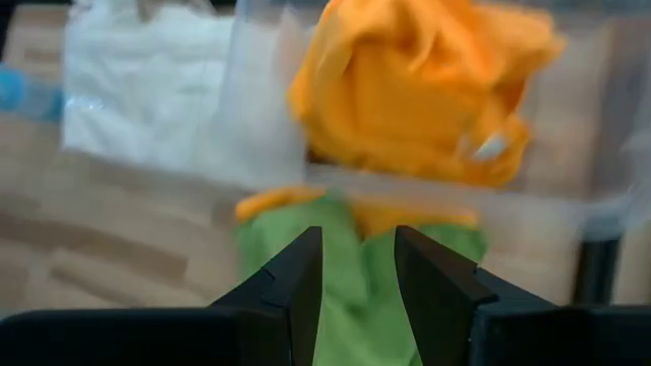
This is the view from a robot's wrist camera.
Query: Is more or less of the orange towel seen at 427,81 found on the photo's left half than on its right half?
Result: less
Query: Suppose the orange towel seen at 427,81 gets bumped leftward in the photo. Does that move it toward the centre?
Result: yes
